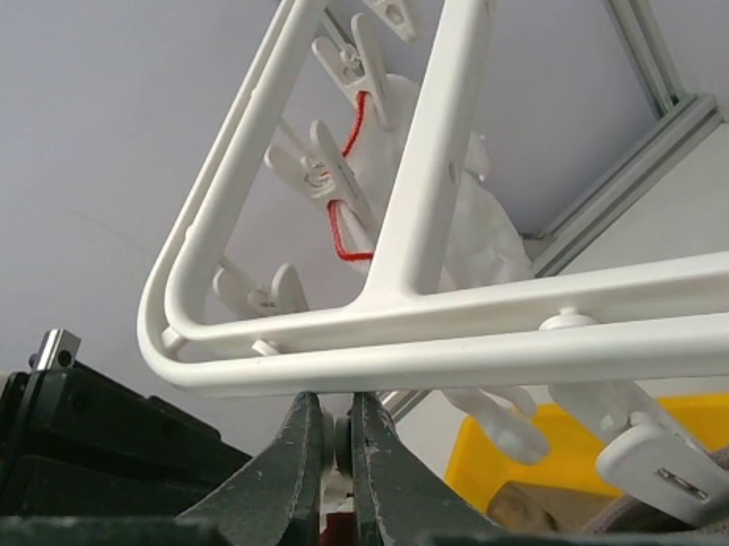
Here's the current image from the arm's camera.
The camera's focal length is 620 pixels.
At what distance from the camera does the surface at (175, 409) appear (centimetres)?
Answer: 22.7 centimetres from the camera.
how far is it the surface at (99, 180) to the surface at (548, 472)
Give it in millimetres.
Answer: They're about 500 millimetres apart.
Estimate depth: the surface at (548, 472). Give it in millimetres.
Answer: Estimated at 542 millimetres.
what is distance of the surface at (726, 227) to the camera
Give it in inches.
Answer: The depth is 25.0 inches.
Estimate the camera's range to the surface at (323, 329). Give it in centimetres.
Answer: Somewhere near 15.2 centimetres.
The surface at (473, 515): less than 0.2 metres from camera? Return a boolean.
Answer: True
